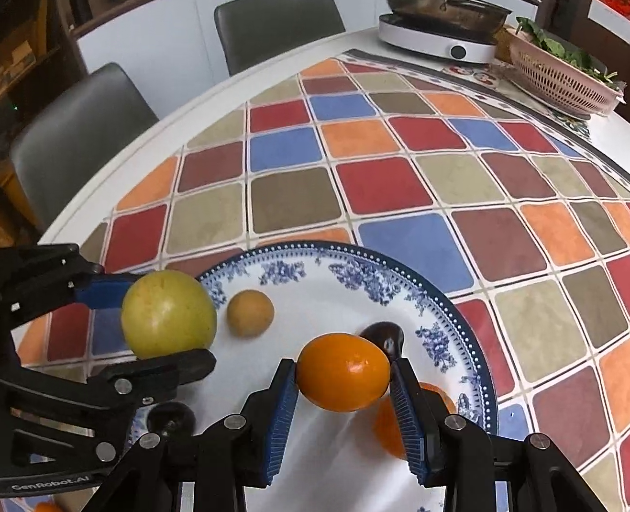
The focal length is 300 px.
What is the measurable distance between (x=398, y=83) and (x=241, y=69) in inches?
15.99

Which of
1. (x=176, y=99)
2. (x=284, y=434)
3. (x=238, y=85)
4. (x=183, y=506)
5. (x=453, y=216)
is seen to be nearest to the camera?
(x=284, y=434)

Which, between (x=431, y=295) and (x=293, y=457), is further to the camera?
(x=431, y=295)

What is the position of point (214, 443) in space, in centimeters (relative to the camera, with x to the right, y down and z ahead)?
(-2.9, 4.9, 6.5)

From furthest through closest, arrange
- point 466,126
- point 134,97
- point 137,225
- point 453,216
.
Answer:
point 134,97
point 466,126
point 137,225
point 453,216

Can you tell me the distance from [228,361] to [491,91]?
1.675 feet

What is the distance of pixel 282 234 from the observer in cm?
21.8

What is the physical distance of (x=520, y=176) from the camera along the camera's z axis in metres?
0.242

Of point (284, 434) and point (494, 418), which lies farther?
point (494, 418)

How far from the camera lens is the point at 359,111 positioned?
0.315 m

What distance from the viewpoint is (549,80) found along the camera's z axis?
299 mm

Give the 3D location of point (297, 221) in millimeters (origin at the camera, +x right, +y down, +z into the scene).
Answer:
(-14, -26, 224)

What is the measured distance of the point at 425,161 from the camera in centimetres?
25.5

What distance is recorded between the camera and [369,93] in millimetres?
345

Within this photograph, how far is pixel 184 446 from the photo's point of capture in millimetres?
67

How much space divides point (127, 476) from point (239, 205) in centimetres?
21.6

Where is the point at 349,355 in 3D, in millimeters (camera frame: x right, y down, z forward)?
(12, 36, 104)

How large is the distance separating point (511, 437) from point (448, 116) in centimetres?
33.9

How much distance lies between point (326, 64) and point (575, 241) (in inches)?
17.42

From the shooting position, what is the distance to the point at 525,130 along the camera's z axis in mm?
295

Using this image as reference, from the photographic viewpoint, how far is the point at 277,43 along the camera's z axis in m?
0.594

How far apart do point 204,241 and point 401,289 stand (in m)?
0.153

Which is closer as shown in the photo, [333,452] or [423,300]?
[333,452]
